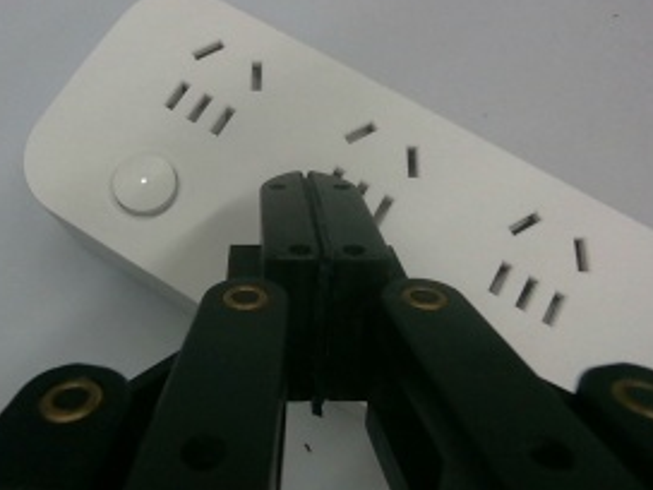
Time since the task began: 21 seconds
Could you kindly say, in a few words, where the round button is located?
On the power strip
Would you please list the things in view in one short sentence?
A white power strip with a round button lies on a pale surface, with a black gripper in front of it.
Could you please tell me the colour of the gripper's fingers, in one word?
Black
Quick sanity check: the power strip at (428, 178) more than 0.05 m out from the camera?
Yes
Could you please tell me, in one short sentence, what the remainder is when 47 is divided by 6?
The remainder is 5 when 47 is divided by 6.
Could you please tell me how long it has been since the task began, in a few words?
21 seconds
